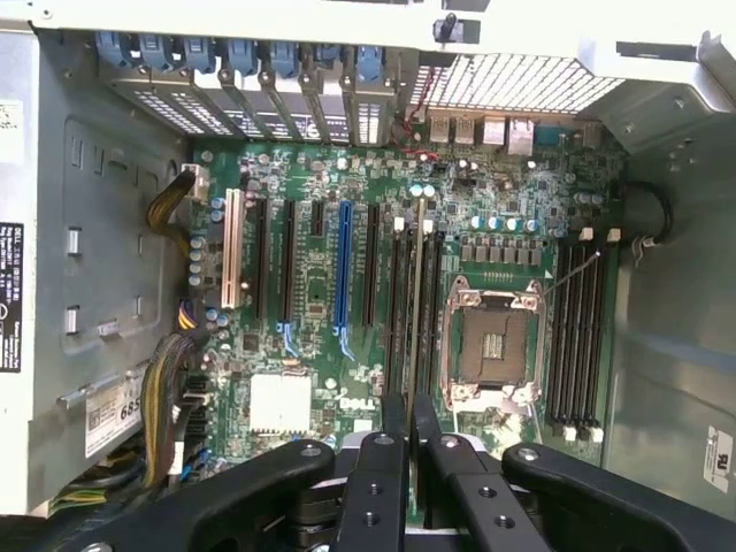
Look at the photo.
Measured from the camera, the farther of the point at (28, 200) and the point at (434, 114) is the point at (434, 114).
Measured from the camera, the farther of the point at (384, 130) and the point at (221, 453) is the point at (221, 453).
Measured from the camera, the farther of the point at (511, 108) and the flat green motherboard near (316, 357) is the flat green motherboard near (316, 357).
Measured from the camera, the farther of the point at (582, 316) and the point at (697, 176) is the point at (582, 316).
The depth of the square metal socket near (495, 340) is 33.8 cm.
